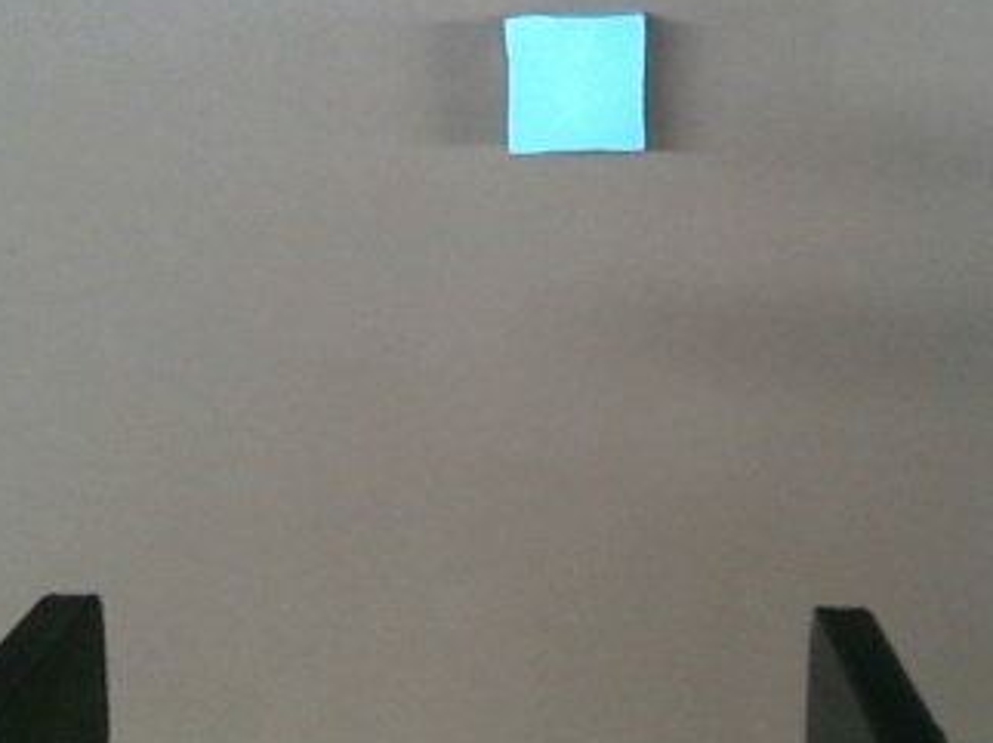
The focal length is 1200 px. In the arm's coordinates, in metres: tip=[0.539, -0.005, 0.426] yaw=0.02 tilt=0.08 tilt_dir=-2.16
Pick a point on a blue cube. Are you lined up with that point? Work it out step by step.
Blue cube: pixel (578, 81)
Spot straight below the gripper: (555, 212)
Offset right in the image ≈ 0.012 m
Offset up in the image ≈ 0.066 m
Image right, in the arm's axes = (cos(yaw), sin(yaw)) = (cos(0.02), sin(0.02)) = (1.000, 0.020)
Image up, in the arm's axes = (-sin(yaw), cos(yaw)) = (-0.020, 1.000)
Move = offset right × image right + offset up × image up = 0.012 × (1.000, 0.020) + 0.066 × (-0.020, 1.000) = (0.011, 0.066) m
Target = tip + move = (0.539, -0.005) + (0.011, 0.066) = (0.550, 0.061) m
Distance to move = √(0.011² + 0.066²) = 0.067 m
Lined up (within 0.02 m)? 0.067 ≥ 0.02, so no
